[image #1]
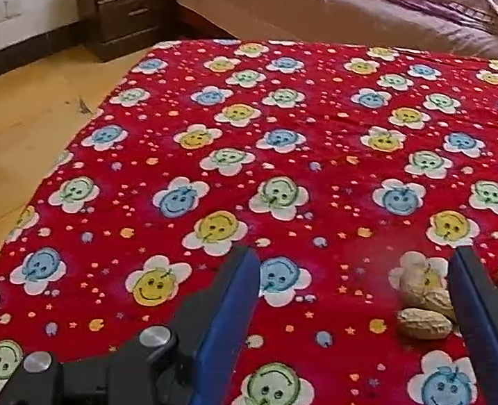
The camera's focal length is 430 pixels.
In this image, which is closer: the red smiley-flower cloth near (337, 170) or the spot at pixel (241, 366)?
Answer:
the spot at pixel (241, 366)
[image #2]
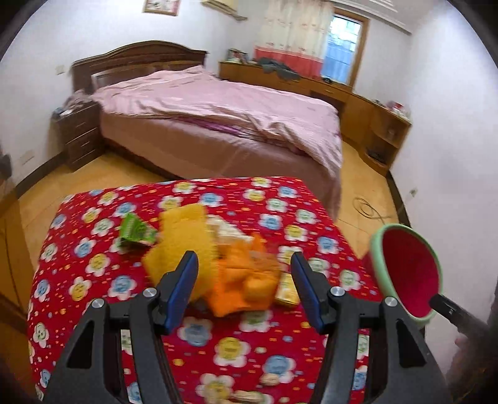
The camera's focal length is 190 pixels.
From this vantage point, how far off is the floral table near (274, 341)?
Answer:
around 18.1 centimetres
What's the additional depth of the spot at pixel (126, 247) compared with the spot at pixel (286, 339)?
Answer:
around 5.7 centimetres
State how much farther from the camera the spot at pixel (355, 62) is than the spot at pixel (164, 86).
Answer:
around 67.0 centimetres
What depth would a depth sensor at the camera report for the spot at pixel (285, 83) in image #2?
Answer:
around 257.5 centimetres
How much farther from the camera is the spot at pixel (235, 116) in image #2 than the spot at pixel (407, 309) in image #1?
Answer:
66.0 centimetres
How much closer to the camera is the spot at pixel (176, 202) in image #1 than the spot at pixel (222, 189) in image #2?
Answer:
6.8 centimetres
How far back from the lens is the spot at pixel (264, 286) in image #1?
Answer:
around 24.9 centimetres
